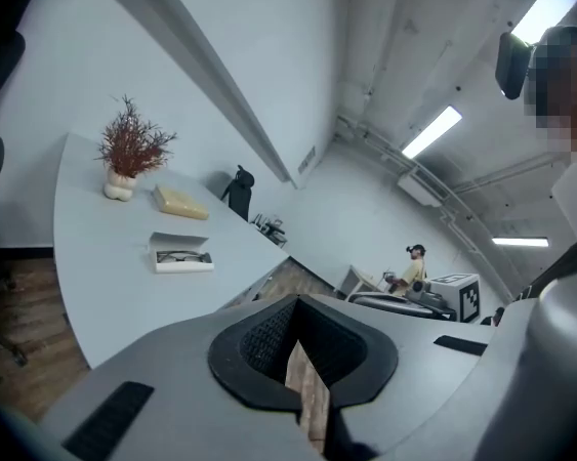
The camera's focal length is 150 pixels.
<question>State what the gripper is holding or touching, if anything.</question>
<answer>Nothing that can be seen.</answer>
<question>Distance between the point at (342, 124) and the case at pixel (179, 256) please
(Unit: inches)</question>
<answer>143.2 inches</answer>
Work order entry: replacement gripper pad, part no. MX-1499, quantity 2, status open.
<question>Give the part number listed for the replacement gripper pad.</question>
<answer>The part number is MX-1499.</answer>
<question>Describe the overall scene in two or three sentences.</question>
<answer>The view is a tilted, wide-angle look at an indoor workspace with pale walls, a wood-look floor and long ceiling lights. A light-coloured table holds a few small items, including a vase of dried stems and an open case. In the background, a person in a yellowish top wears something dark on their head.</answer>
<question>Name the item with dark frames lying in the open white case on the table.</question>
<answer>A pair of glasses.</answer>
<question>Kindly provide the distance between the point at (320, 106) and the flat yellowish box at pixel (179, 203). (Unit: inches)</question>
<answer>90.0 inches</answer>
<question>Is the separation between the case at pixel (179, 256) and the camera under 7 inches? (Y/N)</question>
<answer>N</answer>
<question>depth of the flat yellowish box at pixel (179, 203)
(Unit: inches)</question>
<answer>21.3 inches</answer>
